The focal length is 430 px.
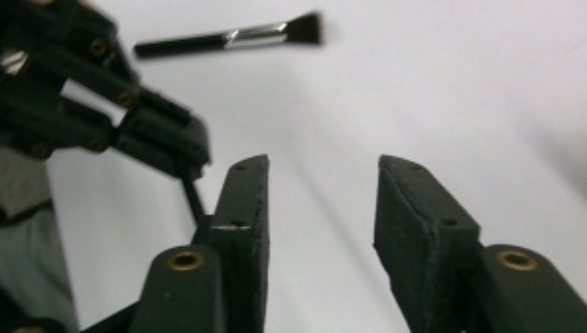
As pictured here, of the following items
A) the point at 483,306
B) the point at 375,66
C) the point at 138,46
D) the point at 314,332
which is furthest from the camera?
the point at 138,46

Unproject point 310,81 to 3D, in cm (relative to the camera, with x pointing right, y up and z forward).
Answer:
(1.2, 6.0, 30.6)

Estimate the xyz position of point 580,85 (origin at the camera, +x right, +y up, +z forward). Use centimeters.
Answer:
(18.9, 5.3, 28.4)

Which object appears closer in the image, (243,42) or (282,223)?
(282,223)

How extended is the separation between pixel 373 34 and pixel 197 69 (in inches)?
5.30

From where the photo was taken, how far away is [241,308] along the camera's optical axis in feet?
0.261

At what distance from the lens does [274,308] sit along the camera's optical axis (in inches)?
9.19

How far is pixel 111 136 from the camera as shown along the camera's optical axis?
181 mm

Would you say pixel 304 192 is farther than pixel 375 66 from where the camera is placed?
No

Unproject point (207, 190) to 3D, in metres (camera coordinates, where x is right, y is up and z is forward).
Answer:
(-0.054, -0.015, 0.271)

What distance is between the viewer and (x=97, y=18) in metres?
0.149

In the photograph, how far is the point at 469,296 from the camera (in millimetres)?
75

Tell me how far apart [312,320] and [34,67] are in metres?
0.176

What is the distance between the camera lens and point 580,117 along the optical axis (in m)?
0.273

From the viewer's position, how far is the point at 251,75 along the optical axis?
12.37 inches

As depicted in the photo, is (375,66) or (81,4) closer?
(81,4)

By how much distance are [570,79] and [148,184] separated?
0.944 ft

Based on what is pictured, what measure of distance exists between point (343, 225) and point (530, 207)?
10.8 cm

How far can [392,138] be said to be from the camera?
27.8 centimetres

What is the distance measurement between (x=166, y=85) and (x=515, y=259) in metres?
0.289

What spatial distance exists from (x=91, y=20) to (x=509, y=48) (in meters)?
0.275

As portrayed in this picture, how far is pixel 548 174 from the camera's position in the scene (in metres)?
0.256

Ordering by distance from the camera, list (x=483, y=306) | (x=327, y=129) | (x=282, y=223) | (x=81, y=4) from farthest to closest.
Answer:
(x=327, y=129) > (x=282, y=223) > (x=81, y=4) > (x=483, y=306)
